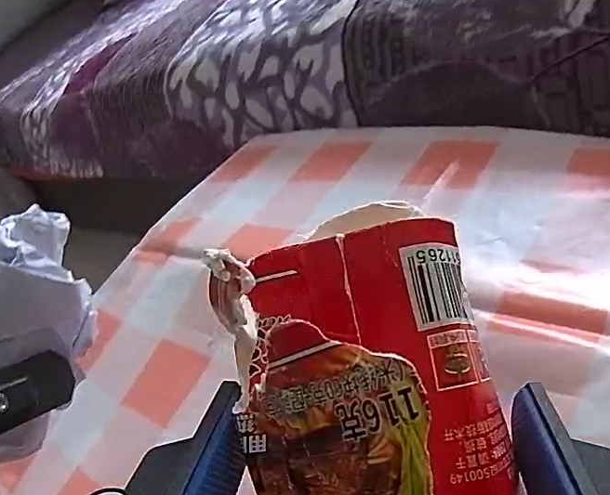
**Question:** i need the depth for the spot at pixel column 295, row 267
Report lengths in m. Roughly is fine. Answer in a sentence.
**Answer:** The camera sees the spot at pixel column 295, row 267 at a depth of 0.11 metres.

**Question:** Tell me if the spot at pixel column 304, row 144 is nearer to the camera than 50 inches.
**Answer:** yes

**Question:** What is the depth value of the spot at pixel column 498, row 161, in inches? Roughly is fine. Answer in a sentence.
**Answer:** The spot at pixel column 498, row 161 has a depth from the camera of 15 inches.

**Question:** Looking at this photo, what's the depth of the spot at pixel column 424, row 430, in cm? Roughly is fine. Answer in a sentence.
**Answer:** The spot at pixel column 424, row 430 sits 9 centimetres from the camera.

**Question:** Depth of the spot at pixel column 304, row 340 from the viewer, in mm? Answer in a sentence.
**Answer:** In this image, the depth of the spot at pixel column 304, row 340 is roughly 103 millimetres.

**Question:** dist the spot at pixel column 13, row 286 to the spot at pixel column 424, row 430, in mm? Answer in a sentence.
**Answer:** The segment joining the spot at pixel column 13, row 286 and the spot at pixel column 424, row 430 has a length of 136 millimetres.

